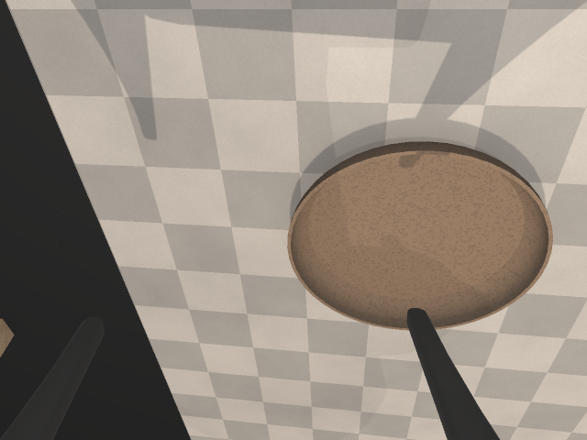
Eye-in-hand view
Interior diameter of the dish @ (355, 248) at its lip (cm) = 9 centimetres
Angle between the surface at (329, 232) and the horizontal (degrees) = 0°
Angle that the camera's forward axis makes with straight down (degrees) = 44°
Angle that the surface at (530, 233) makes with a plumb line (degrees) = 42°
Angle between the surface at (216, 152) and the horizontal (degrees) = 0°
